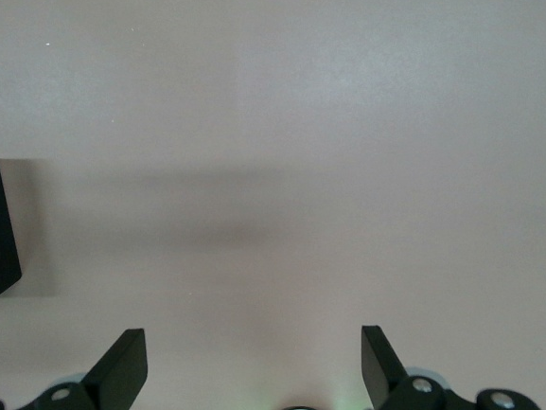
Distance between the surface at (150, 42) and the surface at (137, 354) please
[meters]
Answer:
0.540
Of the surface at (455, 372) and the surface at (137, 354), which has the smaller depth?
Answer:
surface at (137, 354)
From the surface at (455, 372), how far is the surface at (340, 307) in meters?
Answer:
0.251
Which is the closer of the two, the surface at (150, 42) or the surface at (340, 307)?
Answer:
surface at (150, 42)
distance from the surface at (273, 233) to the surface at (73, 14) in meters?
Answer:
0.465
